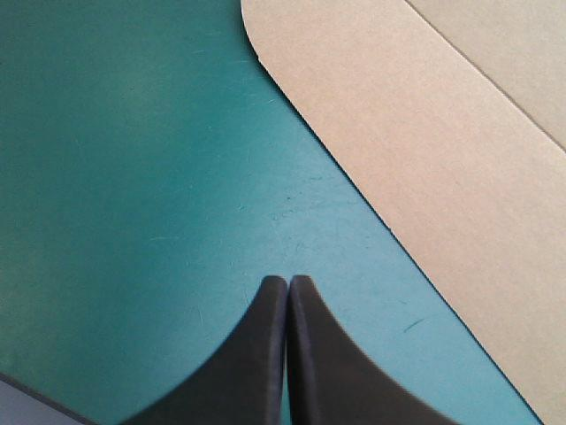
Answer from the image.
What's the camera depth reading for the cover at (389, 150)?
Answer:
Roughly 262 millimetres
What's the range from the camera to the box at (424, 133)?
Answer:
Roughly 265 millimetres
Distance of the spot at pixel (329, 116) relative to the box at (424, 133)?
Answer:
Roughly 59 millimetres
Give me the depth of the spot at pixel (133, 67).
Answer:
Roughly 289 millimetres
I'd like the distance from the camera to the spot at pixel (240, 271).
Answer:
Roughly 233 millimetres
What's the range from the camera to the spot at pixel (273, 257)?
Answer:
Roughly 236 millimetres
